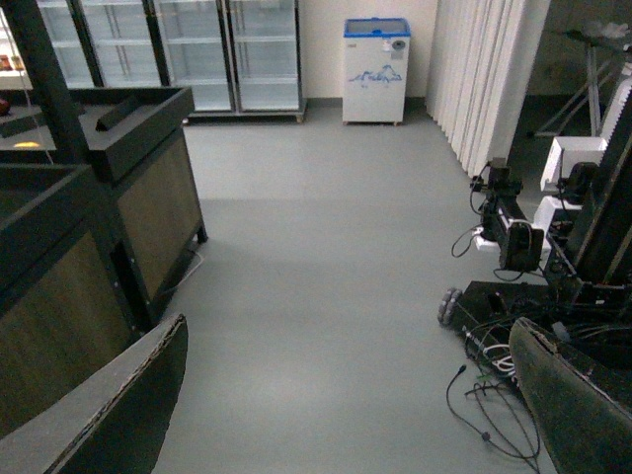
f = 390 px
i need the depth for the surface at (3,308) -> approx. 28.4 in
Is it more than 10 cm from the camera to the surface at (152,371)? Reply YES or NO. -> NO
